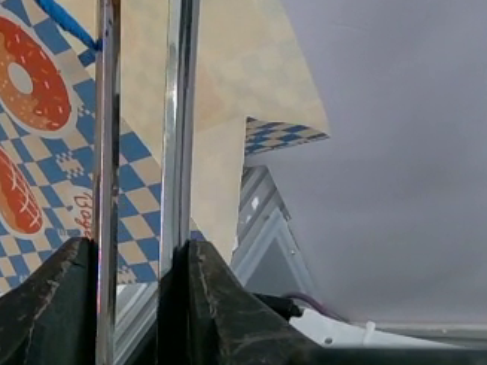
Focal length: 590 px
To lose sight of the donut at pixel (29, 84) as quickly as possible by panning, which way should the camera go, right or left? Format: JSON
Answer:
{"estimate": "right"}
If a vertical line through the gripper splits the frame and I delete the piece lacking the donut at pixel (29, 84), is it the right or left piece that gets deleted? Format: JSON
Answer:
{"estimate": "right"}
